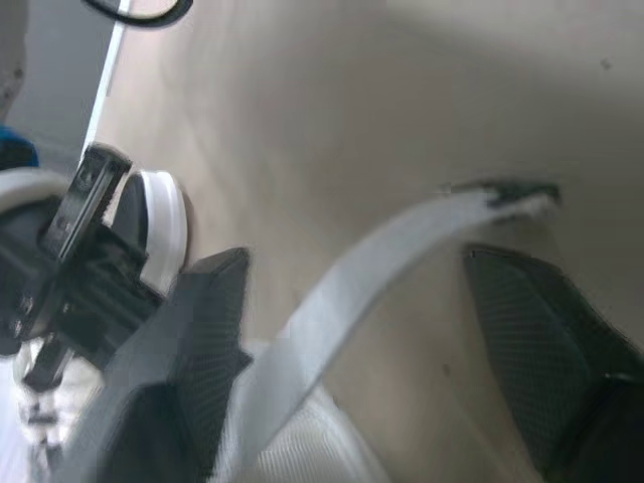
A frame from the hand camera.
As for the spot at (x=500, y=372) and the spot at (x=144, y=289), the farther away is the spot at (x=144, y=289).
As for the spot at (x=158, y=119) and the spot at (x=446, y=391), the farther away is the spot at (x=158, y=119).
As for the spot at (x=401, y=391) and the spot at (x=74, y=312), the farther away is the spot at (x=74, y=312).
From where the picture was taken, the spot at (x=574, y=321) is about 0.063 m away.
The spot at (x=500, y=372) lies at a distance from the spot at (x=144, y=289) of about 0.130 m.
Measured point to point, the spot at (x=574, y=321) and the spot at (x=446, y=391) are 0.049 m apart.
